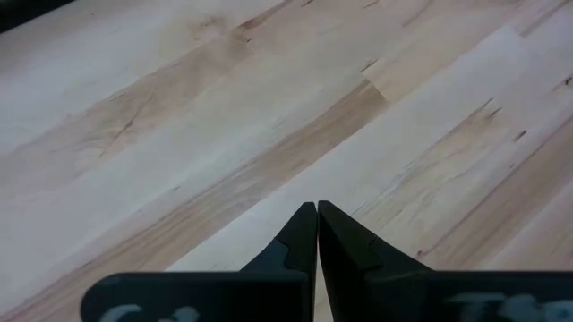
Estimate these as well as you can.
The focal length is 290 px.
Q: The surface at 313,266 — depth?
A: From where the picture was taken, the surface at 313,266 is about 2.5 inches away.
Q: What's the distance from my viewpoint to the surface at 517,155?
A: The estimated depth of the surface at 517,155 from the camera is 9.0 inches.
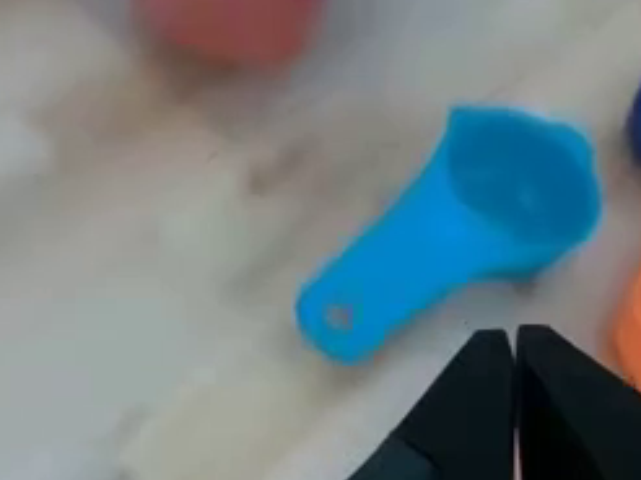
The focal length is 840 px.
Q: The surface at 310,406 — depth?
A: From where the picture was taken, the surface at 310,406 is about 11.1 inches away.
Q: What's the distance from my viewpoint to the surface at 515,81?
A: The estimated depth of the surface at 515,81 from the camera is 15.3 inches.
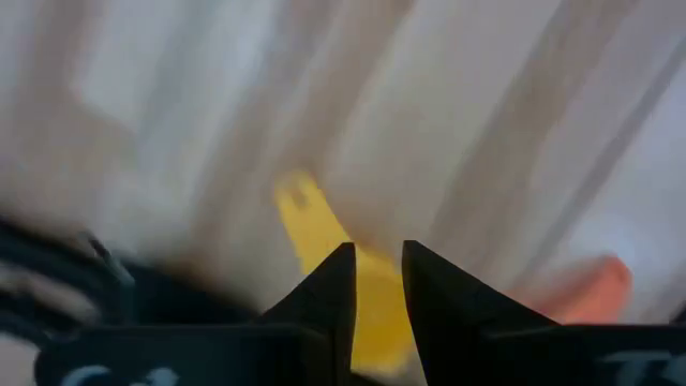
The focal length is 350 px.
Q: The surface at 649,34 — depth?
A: From where the picture was taken, the surface at 649,34 is about 9.5 inches away.
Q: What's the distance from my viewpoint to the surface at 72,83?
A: The estimated depth of the surface at 72,83 from the camera is 9.1 inches.
